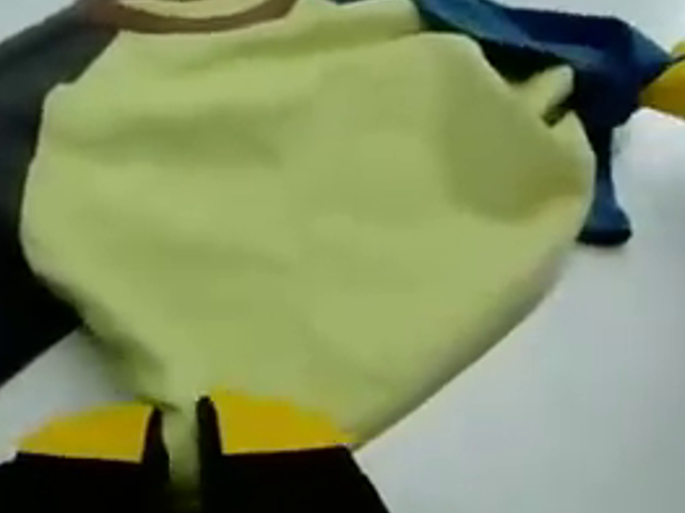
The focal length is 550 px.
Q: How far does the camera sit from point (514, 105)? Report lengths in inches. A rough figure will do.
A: ~8 inches
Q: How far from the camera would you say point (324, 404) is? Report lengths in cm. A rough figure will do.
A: ~14 centimetres
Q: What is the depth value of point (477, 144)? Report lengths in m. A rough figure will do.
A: ~0.21 metres
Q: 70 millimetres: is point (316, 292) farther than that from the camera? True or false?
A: true
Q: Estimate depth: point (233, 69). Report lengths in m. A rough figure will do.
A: ~0.24 metres
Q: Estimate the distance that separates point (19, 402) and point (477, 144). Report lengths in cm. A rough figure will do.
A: ~18 centimetres
